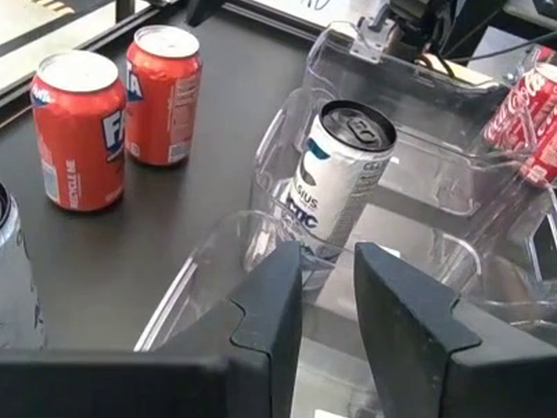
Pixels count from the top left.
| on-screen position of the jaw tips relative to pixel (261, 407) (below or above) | above |
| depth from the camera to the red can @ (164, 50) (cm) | 38.0 |
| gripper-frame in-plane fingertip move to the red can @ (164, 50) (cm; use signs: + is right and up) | [-12.0, 3.4] |
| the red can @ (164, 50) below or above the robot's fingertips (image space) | above |
